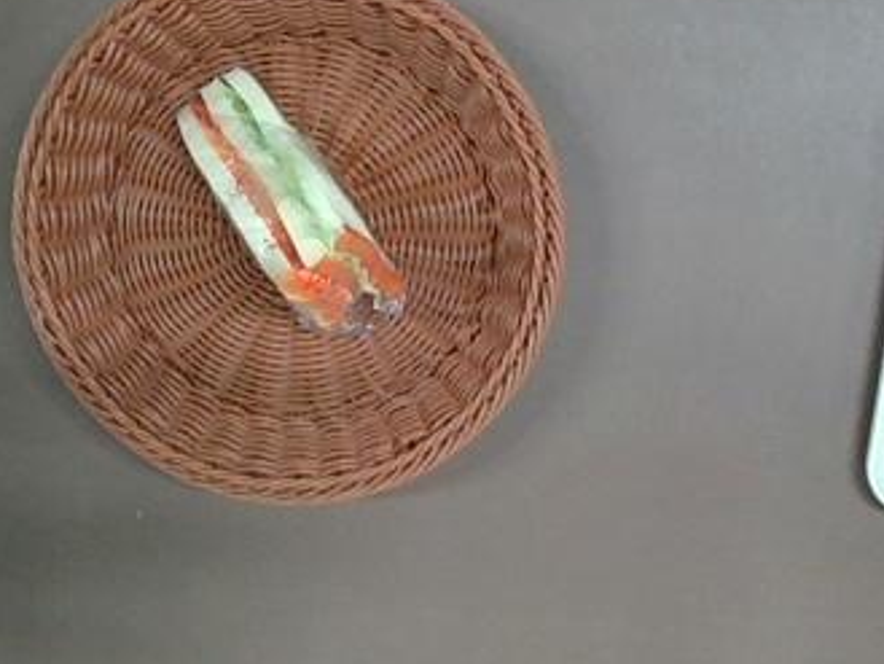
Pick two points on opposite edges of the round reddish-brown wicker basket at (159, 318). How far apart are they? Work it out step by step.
True size ≈ 28.8 cm
Edge pixels: (14, 225), (562, 225)
Size in pixels = 562 - 14 = 548 px
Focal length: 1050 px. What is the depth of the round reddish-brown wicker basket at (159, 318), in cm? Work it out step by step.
Distance from the camera = focal length × true size / size in pixels = 1050 × 28.8 / 548 = 55.2 cm
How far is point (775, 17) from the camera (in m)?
0.600
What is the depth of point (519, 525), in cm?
64.2
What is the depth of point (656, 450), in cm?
63.7
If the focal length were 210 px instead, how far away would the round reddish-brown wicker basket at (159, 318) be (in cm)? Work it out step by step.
Distance from the camera = focal length × true size / size in pixels = 210 × 28.8 / 548 = 11.0 cm
